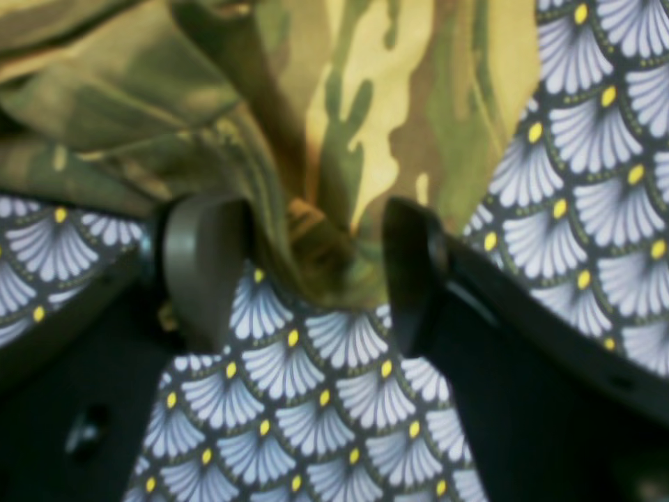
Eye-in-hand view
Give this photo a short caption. Gripper reaching for camouflage cloth
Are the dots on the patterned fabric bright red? No, the dots on the patterned fabric are yellow.
How far does the camera sit from the tablecloth @ <626, 173>? Use cm. Leave out the unit. 14.2
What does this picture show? Two dark gripper fingers are around the edge of a crumpled camouflage cloth lying on a dark fabric with a pale fan-shaped pattern.
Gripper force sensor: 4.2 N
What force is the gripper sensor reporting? The gripper force sensor reports 4.2 N.
